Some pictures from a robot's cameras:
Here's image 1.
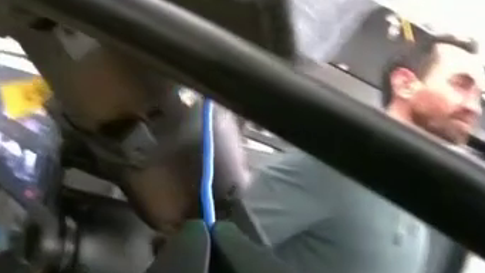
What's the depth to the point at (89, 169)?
Approximately 8.3 inches

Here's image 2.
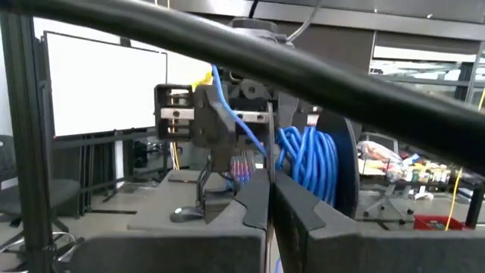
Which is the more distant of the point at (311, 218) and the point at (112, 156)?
The point at (112, 156)

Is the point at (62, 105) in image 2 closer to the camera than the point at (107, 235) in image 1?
No

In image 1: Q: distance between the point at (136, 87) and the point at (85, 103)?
Approximately 0.7 inches

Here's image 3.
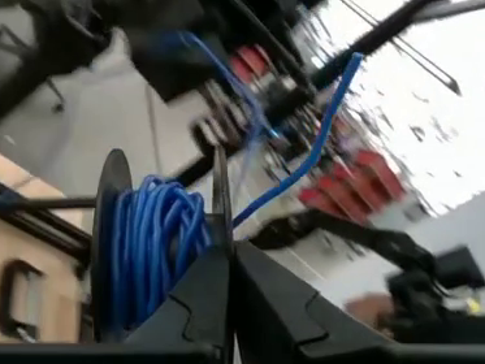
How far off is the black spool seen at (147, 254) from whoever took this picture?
Approximately 4.6 inches

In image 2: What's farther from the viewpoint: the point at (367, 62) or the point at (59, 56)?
The point at (367, 62)

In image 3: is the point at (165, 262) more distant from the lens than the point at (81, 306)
No

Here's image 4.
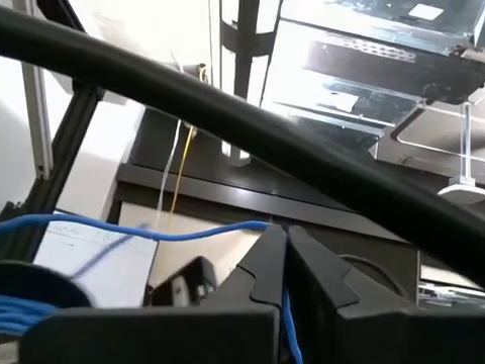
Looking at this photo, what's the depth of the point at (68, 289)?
Approximately 5.3 inches

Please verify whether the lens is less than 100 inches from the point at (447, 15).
Yes

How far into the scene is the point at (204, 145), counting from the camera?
Approximately 142.4 inches

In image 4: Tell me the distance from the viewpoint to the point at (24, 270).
Approximately 5.1 inches

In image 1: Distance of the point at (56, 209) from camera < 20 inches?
Yes

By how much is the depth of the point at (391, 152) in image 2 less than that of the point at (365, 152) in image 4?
21.8 inches

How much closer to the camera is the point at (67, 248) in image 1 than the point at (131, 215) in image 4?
128.0 inches

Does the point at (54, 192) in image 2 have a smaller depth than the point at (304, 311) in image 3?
No

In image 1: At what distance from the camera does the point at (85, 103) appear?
Approximately 5.8 inches

